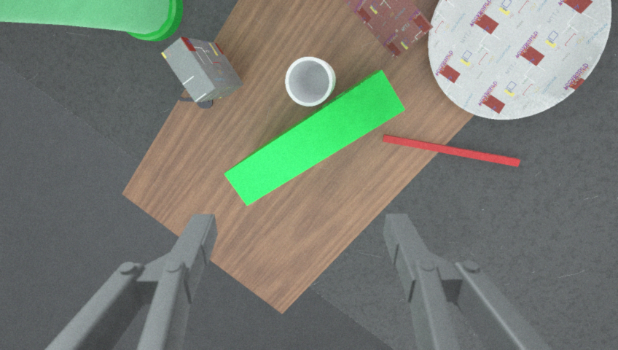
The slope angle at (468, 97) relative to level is 23 degrees.
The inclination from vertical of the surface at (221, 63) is 0 degrees.
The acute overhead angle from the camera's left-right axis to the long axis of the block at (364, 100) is 34 degrees.
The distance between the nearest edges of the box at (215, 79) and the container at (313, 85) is 8 centimeters.
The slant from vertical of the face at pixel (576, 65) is 67 degrees.
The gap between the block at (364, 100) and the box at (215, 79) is 8 centimeters.
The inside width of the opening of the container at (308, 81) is 4 centimeters.
